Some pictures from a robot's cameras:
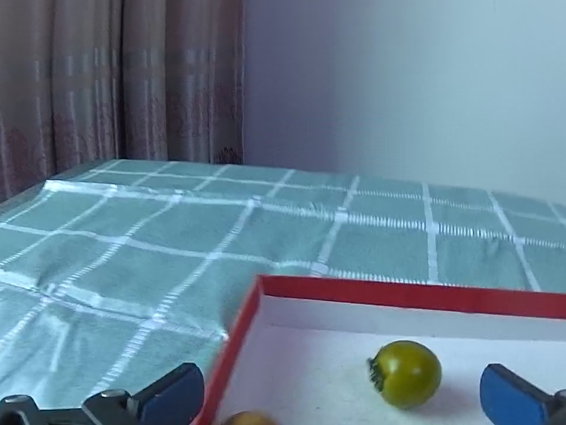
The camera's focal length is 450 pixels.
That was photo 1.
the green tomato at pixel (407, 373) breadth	33 millimetres.
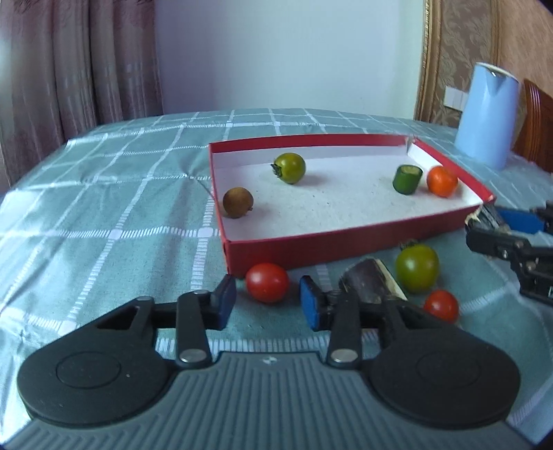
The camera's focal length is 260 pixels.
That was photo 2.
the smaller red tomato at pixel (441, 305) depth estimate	129 millimetres.
